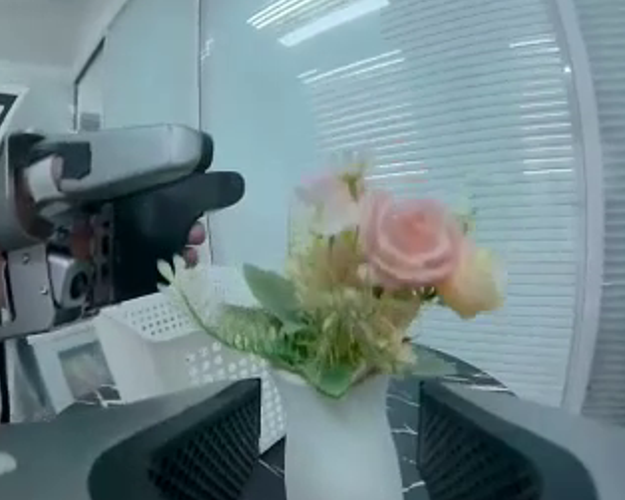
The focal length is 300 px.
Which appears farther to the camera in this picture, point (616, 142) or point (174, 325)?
point (174, 325)

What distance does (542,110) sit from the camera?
1.457 ft

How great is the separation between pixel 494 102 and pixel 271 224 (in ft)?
2.221

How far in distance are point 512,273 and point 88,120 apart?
3381mm

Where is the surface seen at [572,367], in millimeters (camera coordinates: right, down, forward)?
(526, 249, 463)

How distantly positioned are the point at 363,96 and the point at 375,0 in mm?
255

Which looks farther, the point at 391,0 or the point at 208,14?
the point at 208,14

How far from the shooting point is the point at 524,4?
1.336 feet

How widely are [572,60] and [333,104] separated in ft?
1.809

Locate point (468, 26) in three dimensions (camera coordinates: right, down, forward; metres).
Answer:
(0.320, -0.474, 0.490)

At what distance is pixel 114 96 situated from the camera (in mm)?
1553

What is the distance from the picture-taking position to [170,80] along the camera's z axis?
1.153m

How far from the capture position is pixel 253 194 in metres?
0.939

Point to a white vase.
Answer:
(339, 487)

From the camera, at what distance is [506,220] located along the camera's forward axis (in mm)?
530

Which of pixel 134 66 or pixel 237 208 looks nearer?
pixel 237 208

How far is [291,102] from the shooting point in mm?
803

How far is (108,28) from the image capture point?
1.602m
